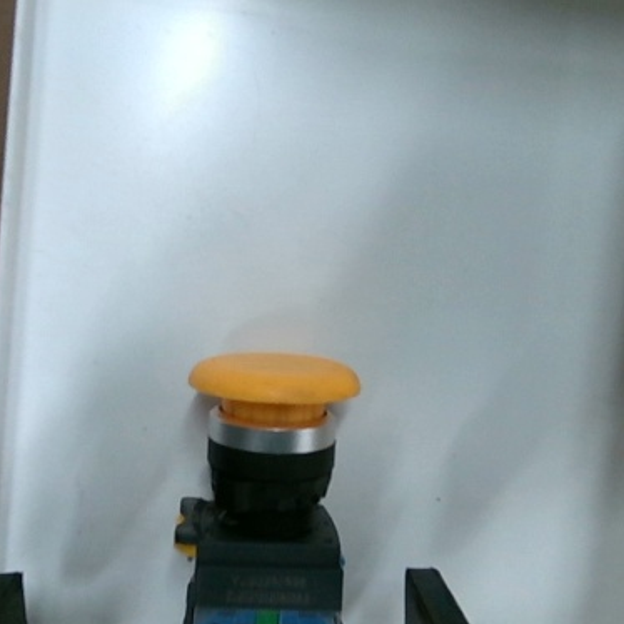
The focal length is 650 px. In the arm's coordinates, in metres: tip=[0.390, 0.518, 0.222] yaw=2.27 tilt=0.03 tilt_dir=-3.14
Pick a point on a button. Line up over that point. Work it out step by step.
Button: at (269, 493)
Going straight down, the gripper lands at: (214, 581)
Gap right in the image ≈ 0.013 m
Gap up in the image ≈ 0.025 m
Image right, in the arm's axes = (cos(yaw), sin(yaw)) = (cos(2.27), sin(2.27)) = (-0.644, 0.765)
Image up, in the arm's axes = (-sin(yaw), cos(yaw)) = (-0.765, -0.644)
Move = gap right * image right + gap up * image up = 0.013 * (-0.644, 0.765) + 0.025 * (-0.765, -0.644) = (-0.027, -0.006) m
Goal = tip + move = (0.390, 0.518) + (-0.027, -0.006) = (0.363, 0.512) m
Length of the move = sqrt((-0.027)^2 + (-0.006)^2) = 0.028 m
Lined up before the move (within 0.02 m)? 0.028 >= 0.02, so no
